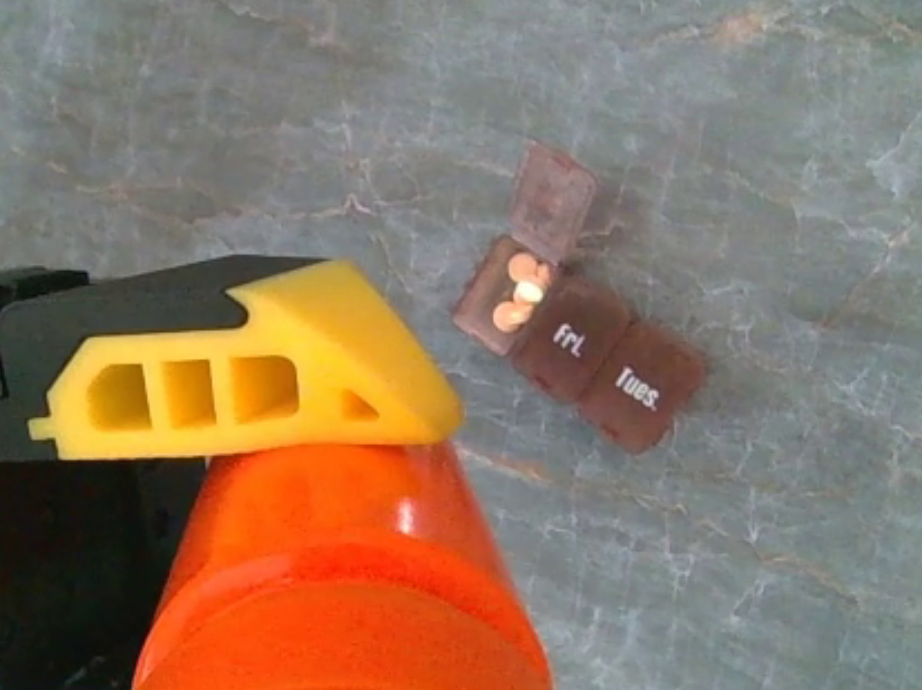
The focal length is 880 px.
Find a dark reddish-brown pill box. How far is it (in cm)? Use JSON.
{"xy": [650, 371], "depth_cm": 28.7}
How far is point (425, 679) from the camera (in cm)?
7.4
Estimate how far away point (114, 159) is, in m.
0.410
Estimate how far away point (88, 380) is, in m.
0.134
